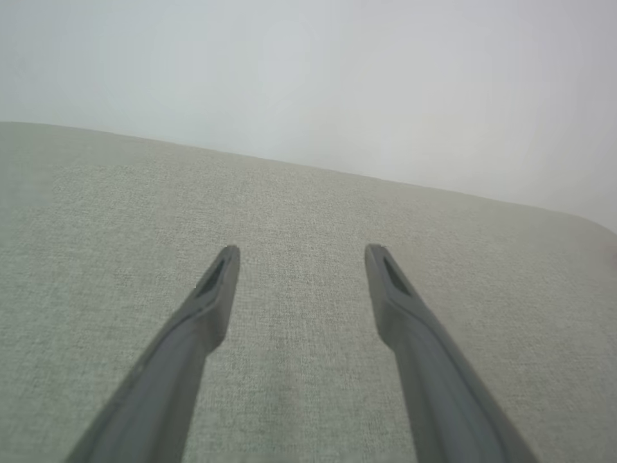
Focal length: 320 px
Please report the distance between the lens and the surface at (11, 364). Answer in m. 0.136 m
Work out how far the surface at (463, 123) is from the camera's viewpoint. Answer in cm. 60.1 cm
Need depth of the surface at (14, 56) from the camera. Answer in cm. 43.9 cm
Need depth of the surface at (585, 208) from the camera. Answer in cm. 76.8 cm
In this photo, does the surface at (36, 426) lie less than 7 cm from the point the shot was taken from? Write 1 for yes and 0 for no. 0
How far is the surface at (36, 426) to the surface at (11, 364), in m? 0.035 m
